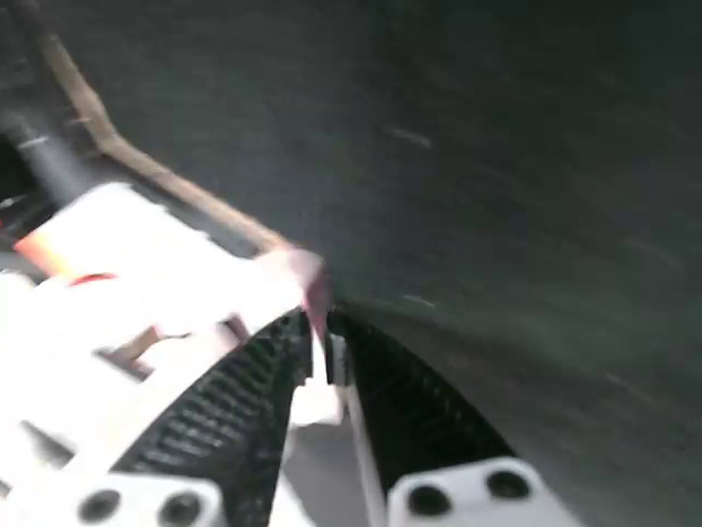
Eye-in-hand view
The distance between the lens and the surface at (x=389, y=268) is 111 millimeters.
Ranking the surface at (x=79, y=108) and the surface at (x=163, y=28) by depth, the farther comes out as the surface at (x=79, y=108).
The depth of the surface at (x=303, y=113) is 93 millimeters.
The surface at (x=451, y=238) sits 96 millimeters from the camera.
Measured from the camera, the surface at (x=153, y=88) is 111 millimeters away.
